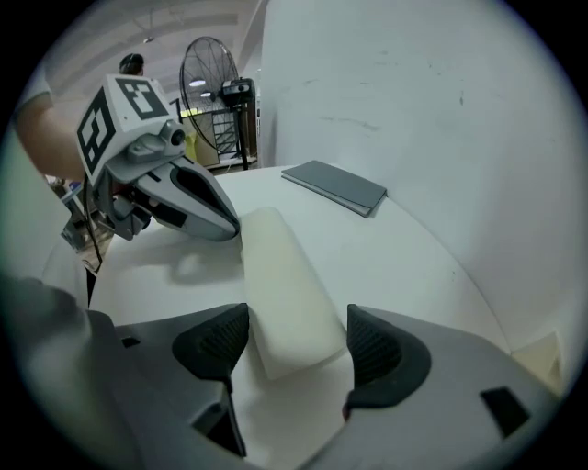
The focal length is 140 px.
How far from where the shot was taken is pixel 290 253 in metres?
0.14

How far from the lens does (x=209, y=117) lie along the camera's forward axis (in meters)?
1.56

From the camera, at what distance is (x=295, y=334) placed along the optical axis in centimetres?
7.8

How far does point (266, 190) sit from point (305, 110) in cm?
52.4

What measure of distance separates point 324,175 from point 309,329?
0.32m

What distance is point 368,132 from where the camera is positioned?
0.961ft

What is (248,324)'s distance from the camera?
0.312 ft

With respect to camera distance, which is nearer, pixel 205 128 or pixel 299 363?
pixel 299 363

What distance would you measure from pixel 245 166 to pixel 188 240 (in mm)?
994

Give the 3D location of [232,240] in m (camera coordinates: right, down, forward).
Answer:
(-0.084, 0.006, 0.177)

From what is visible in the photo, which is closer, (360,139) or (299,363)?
(299,363)

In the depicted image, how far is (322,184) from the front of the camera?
11.10 inches

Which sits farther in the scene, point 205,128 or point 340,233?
point 205,128

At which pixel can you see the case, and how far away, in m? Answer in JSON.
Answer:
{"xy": [280, 275], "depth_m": 0.119}

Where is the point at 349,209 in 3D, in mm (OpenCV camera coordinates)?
(103, -49, 251)

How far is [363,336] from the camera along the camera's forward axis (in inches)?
2.45

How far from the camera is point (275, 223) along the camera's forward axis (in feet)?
0.53

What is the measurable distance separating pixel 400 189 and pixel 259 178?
13.23 inches
